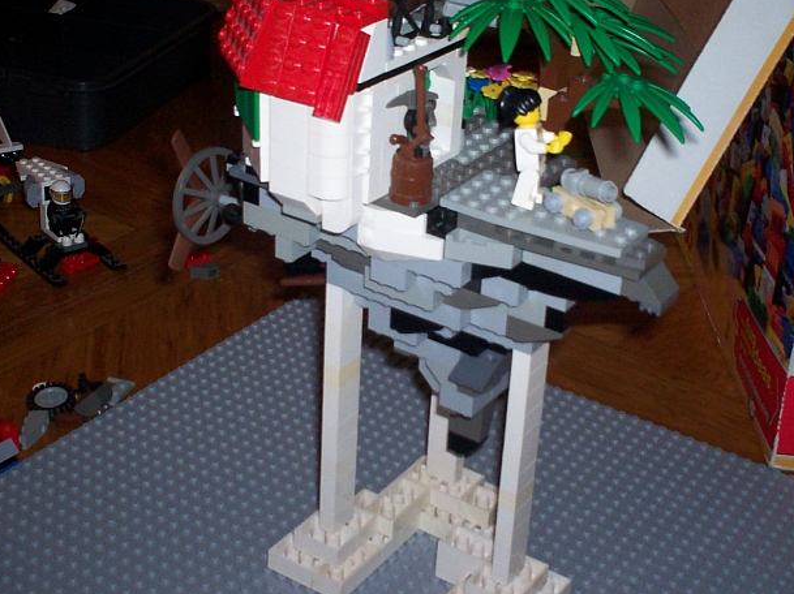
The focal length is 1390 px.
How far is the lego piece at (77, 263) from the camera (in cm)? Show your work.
Edges: (60, 270), (98, 255)
True size ≈ 2.5 cm
Size in the image = √((98 − 60)² + (270 − 255)²) = 41 px
Depth = focal length × true size / size in the image = 1390 × 2.5 / 41 = 84.8 cm
